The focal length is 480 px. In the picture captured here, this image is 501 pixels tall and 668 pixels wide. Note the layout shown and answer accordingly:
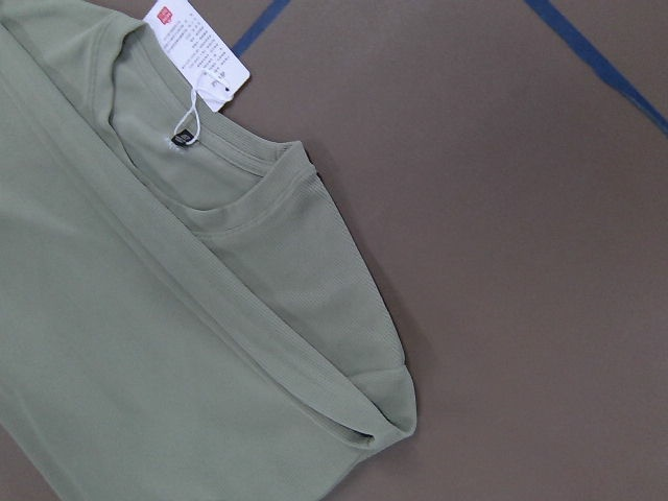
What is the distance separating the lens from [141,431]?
1.303 feet

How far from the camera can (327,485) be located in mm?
354

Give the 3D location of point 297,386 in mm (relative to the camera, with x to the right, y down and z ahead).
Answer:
(-28, 102, 357)

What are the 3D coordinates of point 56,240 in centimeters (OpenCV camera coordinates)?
(-23.8, -0.7, 41.1)

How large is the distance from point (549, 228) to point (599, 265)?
0.123ft

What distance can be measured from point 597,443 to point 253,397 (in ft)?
0.78

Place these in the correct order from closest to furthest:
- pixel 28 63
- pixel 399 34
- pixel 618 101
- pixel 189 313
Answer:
pixel 618 101, pixel 399 34, pixel 189 313, pixel 28 63

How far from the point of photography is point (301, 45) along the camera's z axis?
342 mm

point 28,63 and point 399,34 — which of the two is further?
point 28,63

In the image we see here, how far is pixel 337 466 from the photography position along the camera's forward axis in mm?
352

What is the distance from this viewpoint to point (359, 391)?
344mm

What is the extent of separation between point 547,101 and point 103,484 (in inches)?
17.91

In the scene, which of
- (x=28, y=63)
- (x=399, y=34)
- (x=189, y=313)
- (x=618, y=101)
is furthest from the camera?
(x=28, y=63)

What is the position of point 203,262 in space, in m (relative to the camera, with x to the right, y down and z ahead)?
(-0.103, 0.011, 0.374)

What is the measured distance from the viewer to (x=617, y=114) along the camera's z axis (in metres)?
0.29

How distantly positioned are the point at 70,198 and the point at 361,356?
276 millimetres

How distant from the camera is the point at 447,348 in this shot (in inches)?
12.82

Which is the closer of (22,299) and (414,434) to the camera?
(414,434)

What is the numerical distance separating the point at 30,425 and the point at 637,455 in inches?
18.87

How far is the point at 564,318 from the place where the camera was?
306mm

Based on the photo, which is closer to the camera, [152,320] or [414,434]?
[414,434]

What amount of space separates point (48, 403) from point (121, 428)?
7.8cm

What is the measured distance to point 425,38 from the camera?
32.1cm
